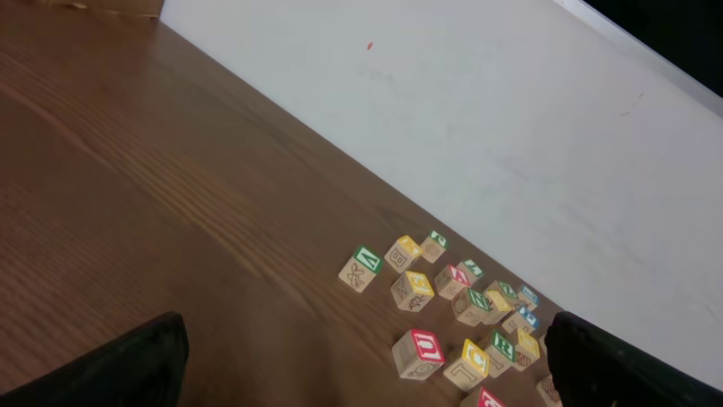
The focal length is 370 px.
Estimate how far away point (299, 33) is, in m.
0.590
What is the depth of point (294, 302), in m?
0.319
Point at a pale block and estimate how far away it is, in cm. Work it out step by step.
Pixel: (402, 254)
Edges: (391, 265), (414, 242)
Span in the image = sqrt((414 - 391)^2 + (265 - 242)^2) = 33 px
True span ≈ 3.8 cm
Distance from the camera = focal length * true span / span in the image = 370 * 3.8 / 33 = 42.6 cm
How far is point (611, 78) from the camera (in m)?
0.498
